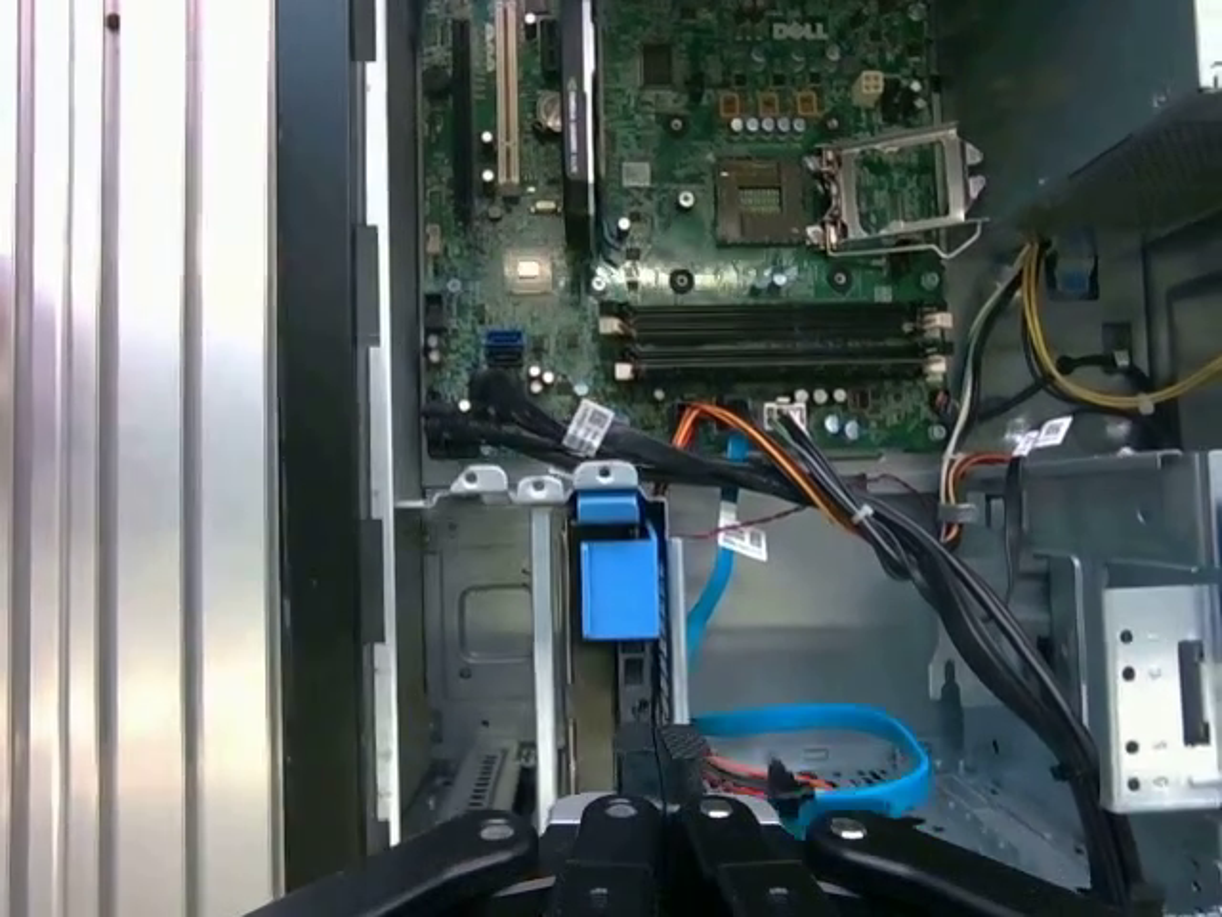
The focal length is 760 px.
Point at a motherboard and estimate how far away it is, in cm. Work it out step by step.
Pixel: (634, 253)
Opposite edges: (424, 227), (905, 227)
Size in the image = 905 − 424 = 481 px
Real size ≈ 21.8 cm
Depth = focal length × real size ÷ size in the image = 760 × 21.8 ÷ 481 = 34.4 cm
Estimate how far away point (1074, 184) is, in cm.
28.2
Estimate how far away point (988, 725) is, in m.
0.333
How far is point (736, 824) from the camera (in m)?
0.107
